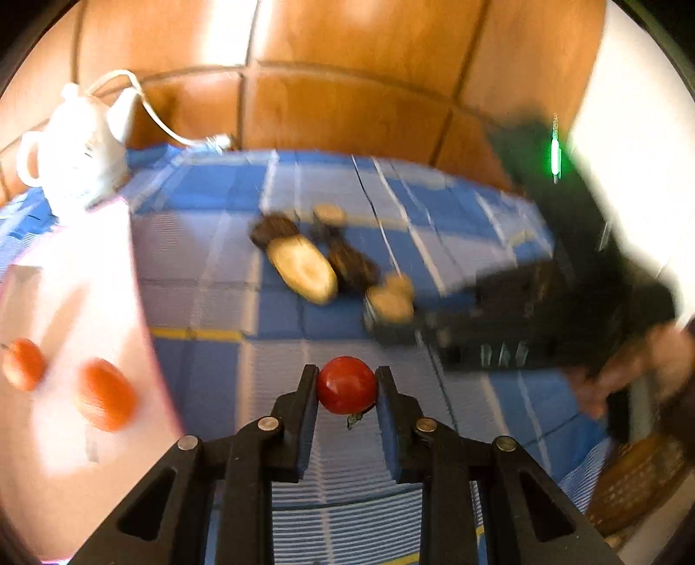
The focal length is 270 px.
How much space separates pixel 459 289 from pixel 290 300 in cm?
12.3

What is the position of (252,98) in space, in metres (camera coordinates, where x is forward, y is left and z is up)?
(0.333, 0.159, 0.347)

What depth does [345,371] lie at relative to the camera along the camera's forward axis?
10.6 centimetres

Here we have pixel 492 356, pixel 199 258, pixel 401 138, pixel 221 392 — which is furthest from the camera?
pixel 401 138

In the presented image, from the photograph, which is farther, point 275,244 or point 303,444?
point 275,244

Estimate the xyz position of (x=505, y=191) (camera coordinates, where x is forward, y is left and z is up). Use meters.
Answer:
(0.552, -0.410, 0.285)

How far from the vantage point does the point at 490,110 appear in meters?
0.385

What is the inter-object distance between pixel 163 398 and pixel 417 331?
0.154 meters

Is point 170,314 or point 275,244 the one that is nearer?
point 170,314

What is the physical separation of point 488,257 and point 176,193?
15.91 inches

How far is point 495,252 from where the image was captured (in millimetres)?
322

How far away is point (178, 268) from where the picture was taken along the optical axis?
19.1 centimetres

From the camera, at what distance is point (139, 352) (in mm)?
135

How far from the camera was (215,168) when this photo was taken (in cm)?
31.8

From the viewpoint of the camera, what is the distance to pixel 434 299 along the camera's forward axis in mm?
185

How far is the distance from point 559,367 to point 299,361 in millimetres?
143

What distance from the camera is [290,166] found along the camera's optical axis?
35.6 cm
